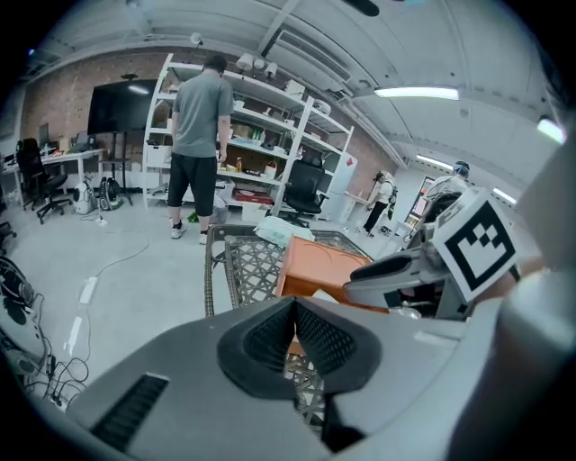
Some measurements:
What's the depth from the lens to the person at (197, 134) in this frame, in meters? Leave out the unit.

0.76

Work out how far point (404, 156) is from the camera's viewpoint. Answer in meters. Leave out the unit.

3.51

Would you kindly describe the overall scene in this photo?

This is a wide fisheye view of a bright indoor workspace with a brick wall, shelving and office chairs. A person stands with their back to the camera, and other people are visible further away on the right. In the foreground, dark gripper jaws are near an orange container on a latticed surface.

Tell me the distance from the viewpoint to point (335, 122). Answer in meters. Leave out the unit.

1.82

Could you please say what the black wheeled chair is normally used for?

Sitting on, often at a desk.

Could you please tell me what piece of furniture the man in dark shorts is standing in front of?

White metal shelves.

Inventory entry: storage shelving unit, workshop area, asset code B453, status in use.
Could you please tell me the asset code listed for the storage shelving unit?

The listed asset code is B453.

